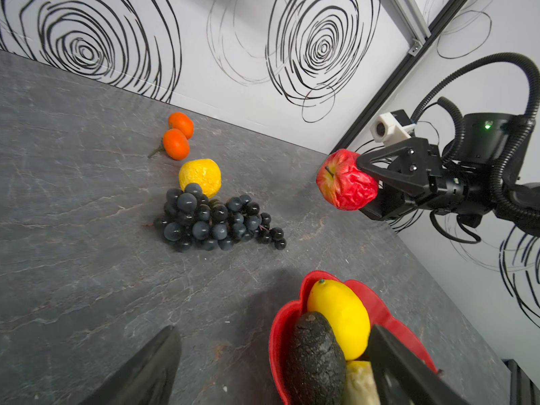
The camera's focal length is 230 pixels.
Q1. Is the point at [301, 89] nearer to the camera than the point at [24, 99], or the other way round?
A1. The point at [24, 99].

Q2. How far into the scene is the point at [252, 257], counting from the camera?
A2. 31.4 cm.

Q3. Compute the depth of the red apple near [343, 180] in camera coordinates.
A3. 27.0 cm.

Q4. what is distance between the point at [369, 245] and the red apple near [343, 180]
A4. 32.2 cm.

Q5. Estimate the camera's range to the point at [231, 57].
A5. 50.6 cm.

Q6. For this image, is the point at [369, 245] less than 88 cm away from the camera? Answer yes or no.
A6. Yes.

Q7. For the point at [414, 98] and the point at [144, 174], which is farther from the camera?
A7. The point at [414, 98].

